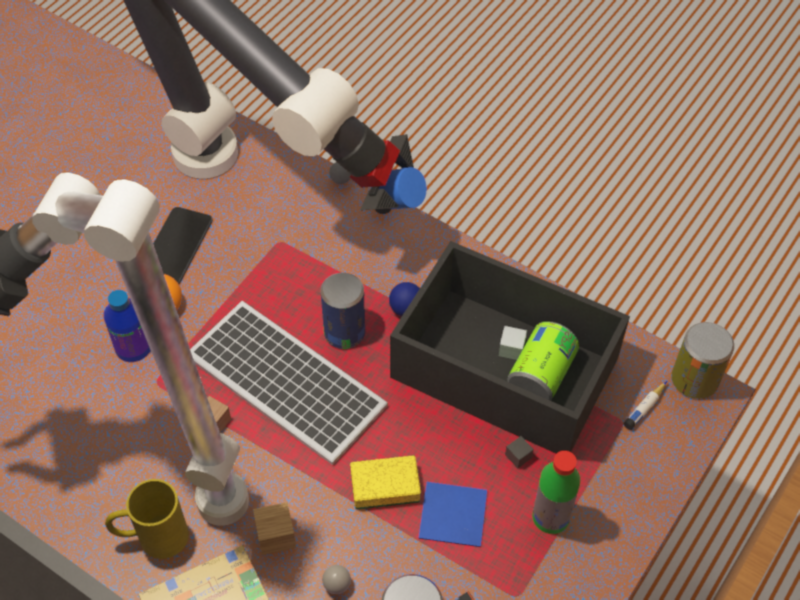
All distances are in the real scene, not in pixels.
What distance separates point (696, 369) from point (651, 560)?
11.47 inches

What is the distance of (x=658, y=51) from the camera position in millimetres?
3344

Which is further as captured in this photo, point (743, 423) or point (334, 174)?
point (743, 423)

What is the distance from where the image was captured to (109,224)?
3.980 feet

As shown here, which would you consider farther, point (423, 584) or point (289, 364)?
point (289, 364)

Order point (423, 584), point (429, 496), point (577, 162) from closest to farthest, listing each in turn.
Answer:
point (423, 584)
point (429, 496)
point (577, 162)

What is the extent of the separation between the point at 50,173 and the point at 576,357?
3.165ft

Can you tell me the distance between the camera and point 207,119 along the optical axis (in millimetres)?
2042

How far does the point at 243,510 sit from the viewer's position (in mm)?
1750

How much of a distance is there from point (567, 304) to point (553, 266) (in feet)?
3.520

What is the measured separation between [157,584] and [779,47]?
2.417 meters

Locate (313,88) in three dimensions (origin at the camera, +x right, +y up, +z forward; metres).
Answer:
(-0.123, 0.300, 1.728)

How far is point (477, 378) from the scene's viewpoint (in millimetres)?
1767

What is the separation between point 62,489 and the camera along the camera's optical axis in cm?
178.4

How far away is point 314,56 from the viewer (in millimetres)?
3324

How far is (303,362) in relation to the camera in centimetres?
189.4

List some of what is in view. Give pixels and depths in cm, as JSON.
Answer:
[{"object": "bottle", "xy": [556, 494], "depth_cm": 164.7}, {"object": "block", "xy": [274, 528], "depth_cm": 169.8}]

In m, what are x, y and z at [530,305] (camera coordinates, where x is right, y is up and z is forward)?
(0.204, -0.009, 1.908)
